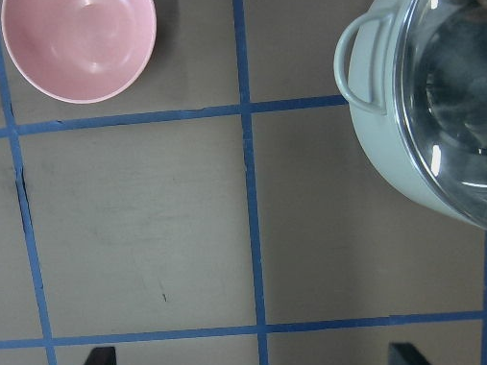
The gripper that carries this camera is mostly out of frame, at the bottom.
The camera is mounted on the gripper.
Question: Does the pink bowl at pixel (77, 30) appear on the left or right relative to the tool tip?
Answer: left

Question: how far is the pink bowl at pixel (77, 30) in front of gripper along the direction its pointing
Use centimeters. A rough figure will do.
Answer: 28 centimeters

